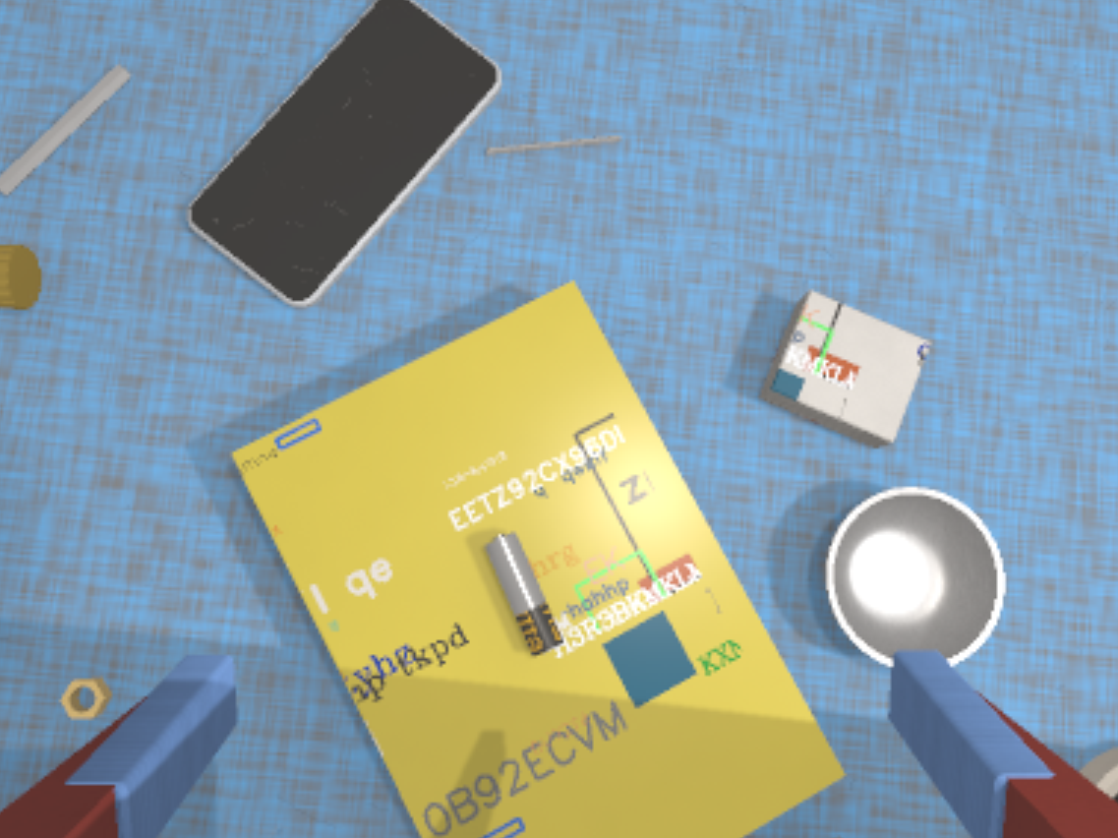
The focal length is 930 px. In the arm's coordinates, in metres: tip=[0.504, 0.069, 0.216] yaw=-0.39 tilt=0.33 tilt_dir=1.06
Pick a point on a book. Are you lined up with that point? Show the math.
Book: pixel (452, 668)
Where the gripper would land: (539, 598)
Offset right in the image ≈ -0.036 m
Offset up in the image ≈ -0.029 m
Image right, in the arm's axes = (cos(yaw), sin(yaw)) = (cos(-0.39), sin(-0.39)) = (0.925, -0.380)
Image up, in the arm's axes = (-sin(yaw), cos(yaw)) = (0.380, 0.925)
Move = offset right × image right + offset up × image up = -0.036 × (0.925, -0.380) + (-0.029) × (0.380, 0.925) = (-0.044, -0.013) m
Target = tip + move = (0.504, 0.069) + (-0.044, -0.013) = (0.460, 0.056) m
Distance to move = √((-0.044)² + (-0.013)²) = 0.046 m
Lined up (within 0.02 m)? 0.046 ≥ 0.02, so no
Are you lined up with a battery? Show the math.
Battery: pixel (523, 594)
Where the gripper would land: (539, 598)
Offset right in the image ≈ -0.006 m
Offset up in the image ≈ 0.002 m
Image right, in the arm's axes = (cos(yaw), sin(yaw)) = (cos(-0.39), sin(-0.39)) = (0.925, -0.380)
Image up, in the arm's axes = (-sin(yaw), cos(yaw)) = (0.380, 0.925)
Move = offset right × image right + offset up × image up = -0.006 × (0.925, -0.380) + 0.002 × (0.380, 0.925) = (-0.005, 0.004) m
Target = tip + move = (0.504, 0.069) + (-0.005, 0.004) = (0.499, 0.073) m
Distance to move = √((-0.005)² + 0.004²) = 0.006 m
Lined up (within 0.02 m)? 0.006 < 0.02, so yes
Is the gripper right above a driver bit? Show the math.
Driver bit: pixel (547, 146)
Where the gripper would land: (539, 598)
Offset right in the image ≈ 0.005 m
Offset up in the image ≈ 0.217 m
Image right, in the arm's axes = (cos(yaw), sin(yaw)) = (cos(-0.39), sin(-0.39)) = (0.925, -0.380)
Image up, in the arm's axes = (-sin(yaw), cos(yaw)) = (0.380, 0.925)
Move = offset right × image right + offset up × image up = 0.005 × (0.925, -0.380) + 0.217 × (0.380, 0.925) = (0.087, 0.199) m
Target = tip + move = (0.504, 0.069) + (0.087, 0.199) = (0.591, 0.268) m
Distance to move = √(0.087² + 0.199²) = 0.217 m
Lined up (within 0.02 m)? 0.217 ≥ 0.02, so no
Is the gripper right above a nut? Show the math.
Nut: pixel (75, 697)
Where the gripper would land: (539, 598)
Offset right in the image ≈ -0.202 m
Offset up in the image ≈ -0.043 m
Image right, in the arm's axes = (cos(yaw), sin(yaw)) = (cos(-0.39), sin(-0.39)) = (0.925, -0.380)
Image up, in the arm's axes = (-sin(yaw), cos(yaw)) = (0.380, 0.925)
Move = offset right × image right + offset up × image up = -0.202 × (0.925, -0.380) + (-0.043) × (0.380, 0.925) = (-0.203, 0.037) m
Target = tip + move = (0.504, 0.069) + (-0.203, 0.037) = (0.301, 0.106) m
Distance to move = √((-0.203)² + 0.037²) = 0.206 m
Lined up (within 0.02 m)? 0.206 ≥ 0.02, so no
